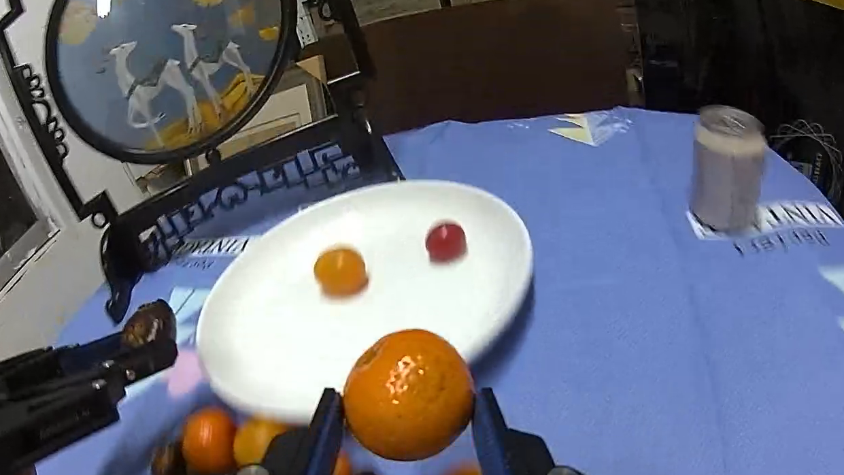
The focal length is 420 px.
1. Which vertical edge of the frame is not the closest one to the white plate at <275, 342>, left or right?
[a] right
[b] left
a
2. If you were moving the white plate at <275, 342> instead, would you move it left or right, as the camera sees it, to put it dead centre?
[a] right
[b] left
a
